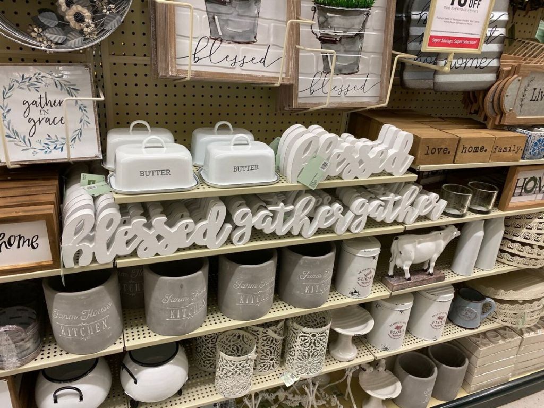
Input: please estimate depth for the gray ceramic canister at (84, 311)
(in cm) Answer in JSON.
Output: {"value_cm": 113.3}
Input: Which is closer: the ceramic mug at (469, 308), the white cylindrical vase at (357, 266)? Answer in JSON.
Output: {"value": "white cylindrical vase"}
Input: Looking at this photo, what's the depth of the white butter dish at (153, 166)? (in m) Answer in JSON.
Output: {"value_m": 1.072}
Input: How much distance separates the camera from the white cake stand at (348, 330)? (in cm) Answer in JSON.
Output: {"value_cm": 145.4}
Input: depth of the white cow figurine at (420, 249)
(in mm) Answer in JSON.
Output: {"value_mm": 1418}
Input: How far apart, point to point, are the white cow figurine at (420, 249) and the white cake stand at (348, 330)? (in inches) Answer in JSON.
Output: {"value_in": 10.9}
